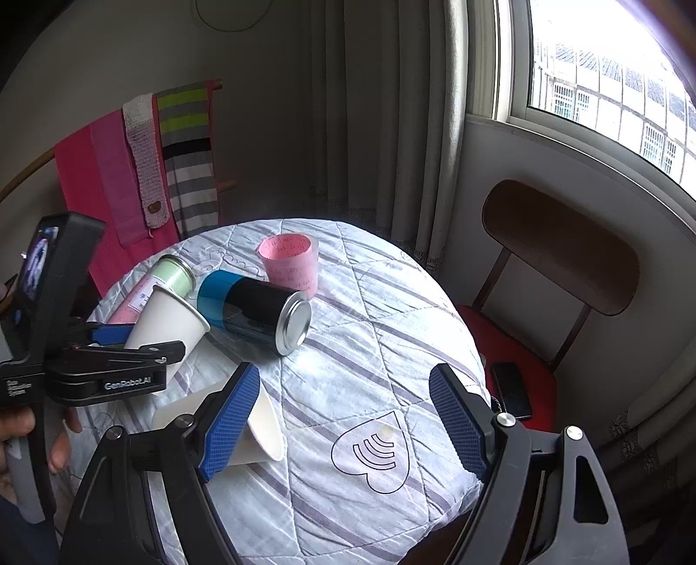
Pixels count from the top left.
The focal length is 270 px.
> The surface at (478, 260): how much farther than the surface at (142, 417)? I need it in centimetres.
Something like 56 cm.
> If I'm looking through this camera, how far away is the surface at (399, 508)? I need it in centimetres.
The camera is 14 cm from the surface at (399, 508).
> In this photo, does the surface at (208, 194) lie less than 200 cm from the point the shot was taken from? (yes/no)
yes
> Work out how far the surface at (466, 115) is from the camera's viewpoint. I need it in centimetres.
Close to 57 cm.
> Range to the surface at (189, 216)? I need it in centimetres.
Roughly 92 cm from the viewpoint.
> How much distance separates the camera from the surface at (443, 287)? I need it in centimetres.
Close to 91 cm.
